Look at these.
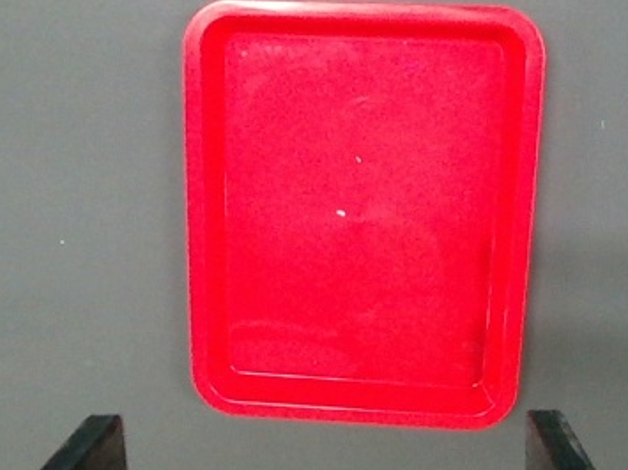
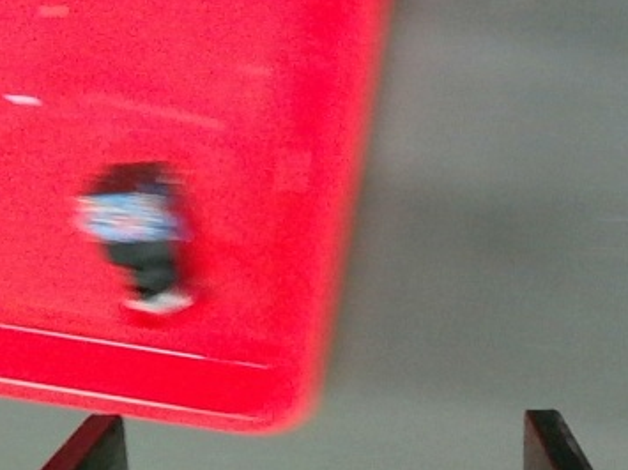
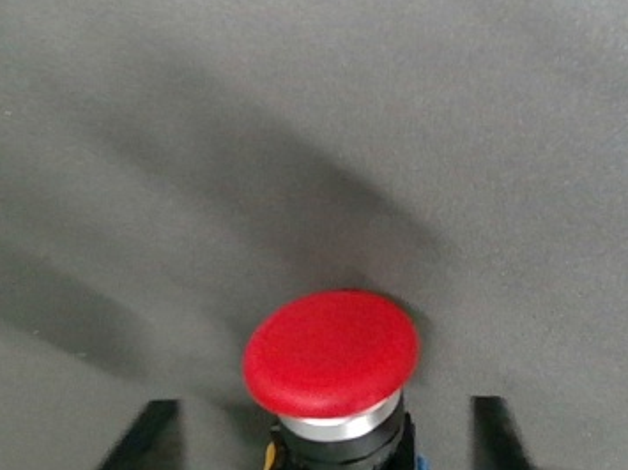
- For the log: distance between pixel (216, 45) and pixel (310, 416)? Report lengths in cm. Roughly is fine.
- 8 cm
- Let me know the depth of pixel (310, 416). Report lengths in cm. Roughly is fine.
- 14 cm
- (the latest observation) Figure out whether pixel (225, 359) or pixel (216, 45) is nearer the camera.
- pixel (216, 45)
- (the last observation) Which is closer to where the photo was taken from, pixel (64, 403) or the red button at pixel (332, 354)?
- the red button at pixel (332, 354)
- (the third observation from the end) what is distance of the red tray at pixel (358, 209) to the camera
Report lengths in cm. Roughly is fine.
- 55 cm
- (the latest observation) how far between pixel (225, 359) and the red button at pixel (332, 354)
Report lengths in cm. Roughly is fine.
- 4 cm
